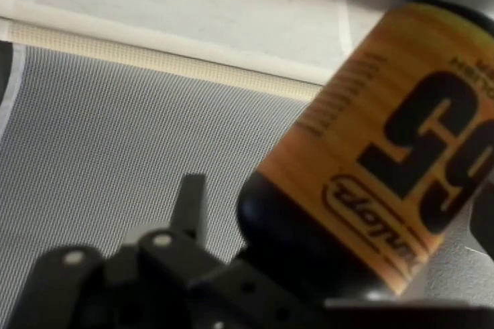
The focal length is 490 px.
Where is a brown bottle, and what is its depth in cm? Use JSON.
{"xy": [418, 116], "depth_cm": 11.3}
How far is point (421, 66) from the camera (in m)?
0.116
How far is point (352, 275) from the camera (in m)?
0.111
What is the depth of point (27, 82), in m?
0.426
